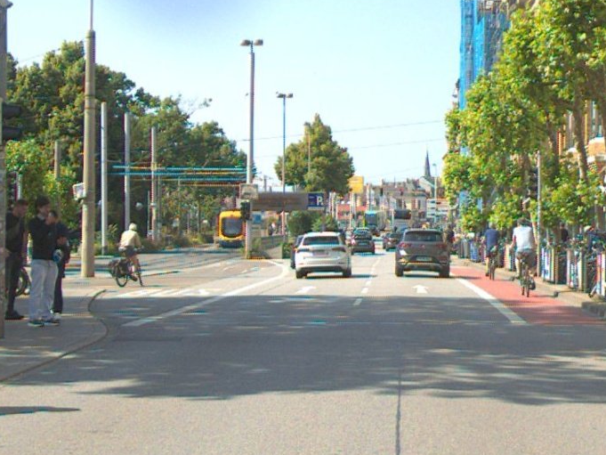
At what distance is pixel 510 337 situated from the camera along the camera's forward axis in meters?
20.2

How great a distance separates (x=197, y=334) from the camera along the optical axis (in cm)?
2022

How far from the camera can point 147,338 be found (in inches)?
769

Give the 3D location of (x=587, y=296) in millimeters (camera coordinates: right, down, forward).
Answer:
(6029, 1395, 30108)

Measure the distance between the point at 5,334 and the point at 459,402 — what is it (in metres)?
8.30

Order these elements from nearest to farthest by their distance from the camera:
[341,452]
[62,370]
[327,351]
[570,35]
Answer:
[341,452] < [62,370] < [327,351] < [570,35]

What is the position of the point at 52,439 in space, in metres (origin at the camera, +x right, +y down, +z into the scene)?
(-1.80, 1.45, 10.56)

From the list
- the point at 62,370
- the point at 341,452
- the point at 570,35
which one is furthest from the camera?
the point at 570,35

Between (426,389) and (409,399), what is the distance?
0.83m

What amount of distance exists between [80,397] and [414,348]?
6.23 m

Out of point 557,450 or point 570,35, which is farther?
point 570,35

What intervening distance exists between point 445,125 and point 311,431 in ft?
193

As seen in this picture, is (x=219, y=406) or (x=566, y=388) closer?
(x=219, y=406)

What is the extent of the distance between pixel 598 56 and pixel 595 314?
939 centimetres

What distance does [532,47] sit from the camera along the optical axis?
36279 mm

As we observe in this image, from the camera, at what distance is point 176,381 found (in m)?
14.3

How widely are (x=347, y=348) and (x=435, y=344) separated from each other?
131cm

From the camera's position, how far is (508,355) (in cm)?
1745

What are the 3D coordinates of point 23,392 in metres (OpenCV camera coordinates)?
(-2.54, 1.44, 13.46)

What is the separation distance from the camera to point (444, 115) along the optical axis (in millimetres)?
68334

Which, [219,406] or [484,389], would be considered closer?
[219,406]

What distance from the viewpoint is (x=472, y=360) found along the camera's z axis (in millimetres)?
16736

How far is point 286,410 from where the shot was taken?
469 inches
